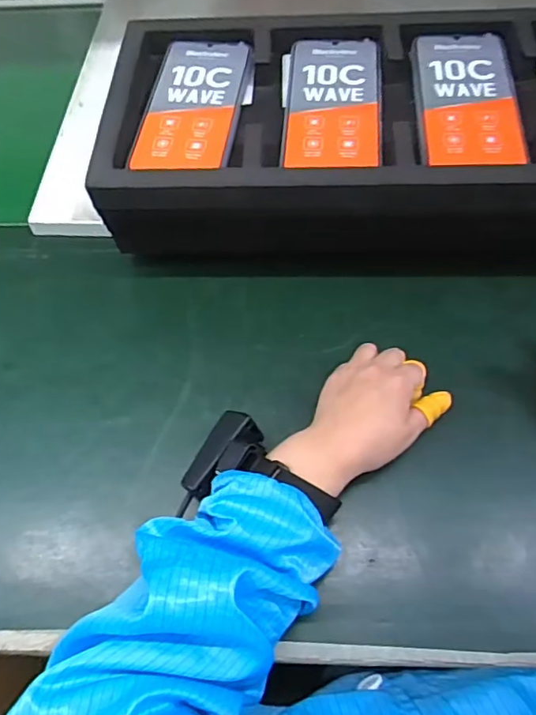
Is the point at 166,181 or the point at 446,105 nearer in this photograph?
the point at 166,181

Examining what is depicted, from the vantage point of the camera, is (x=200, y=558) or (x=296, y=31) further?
(x=296, y=31)

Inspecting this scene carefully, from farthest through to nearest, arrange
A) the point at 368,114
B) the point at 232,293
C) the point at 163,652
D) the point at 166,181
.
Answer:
the point at 232,293
the point at 368,114
the point at 166,181
the point at 163,652

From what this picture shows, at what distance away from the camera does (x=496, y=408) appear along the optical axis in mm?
446

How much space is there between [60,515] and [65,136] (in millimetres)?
412

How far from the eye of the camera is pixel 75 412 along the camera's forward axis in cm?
45.7

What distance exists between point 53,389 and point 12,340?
0.224 ft

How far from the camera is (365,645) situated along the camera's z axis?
1.181ft

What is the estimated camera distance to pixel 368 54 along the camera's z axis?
488mm

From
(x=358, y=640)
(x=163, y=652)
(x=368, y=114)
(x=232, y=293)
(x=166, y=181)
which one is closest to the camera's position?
(x=163, y=652)

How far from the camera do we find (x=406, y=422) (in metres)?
0.389

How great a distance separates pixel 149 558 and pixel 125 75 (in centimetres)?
40.2

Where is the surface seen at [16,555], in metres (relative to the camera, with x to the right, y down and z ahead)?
(-0.195, 0.153, 0.399)

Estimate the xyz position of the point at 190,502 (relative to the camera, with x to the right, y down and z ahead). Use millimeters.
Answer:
(-56, 105, 378)

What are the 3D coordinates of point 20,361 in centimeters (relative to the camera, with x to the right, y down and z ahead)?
(-22.5, 0.4, 48.1)

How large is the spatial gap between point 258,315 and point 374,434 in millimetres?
172

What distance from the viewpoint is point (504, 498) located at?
1.333 feet

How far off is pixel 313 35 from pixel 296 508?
426 millimetres

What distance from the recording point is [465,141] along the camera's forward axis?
1.403 feet

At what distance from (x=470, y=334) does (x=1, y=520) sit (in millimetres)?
420

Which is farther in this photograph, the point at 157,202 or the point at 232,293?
the point at 232,293

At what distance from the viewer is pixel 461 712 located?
0.278m

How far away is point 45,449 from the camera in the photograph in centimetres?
44.1
